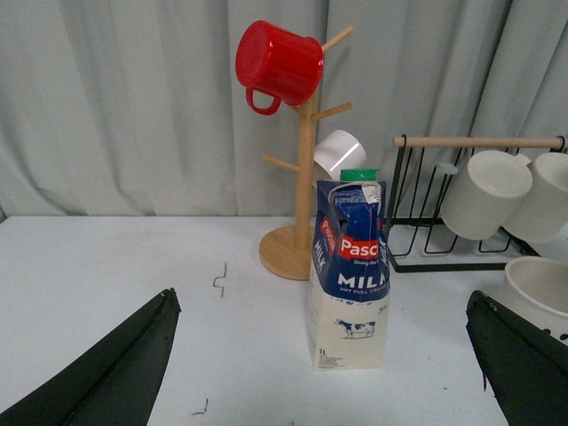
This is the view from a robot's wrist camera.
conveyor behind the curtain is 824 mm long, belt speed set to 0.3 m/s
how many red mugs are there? There is one red mug.
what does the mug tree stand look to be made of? Light wood
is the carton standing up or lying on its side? Standing upright
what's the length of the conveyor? 824 mm
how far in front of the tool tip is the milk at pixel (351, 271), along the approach 14.3 cm.
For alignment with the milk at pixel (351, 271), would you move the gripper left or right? Right.
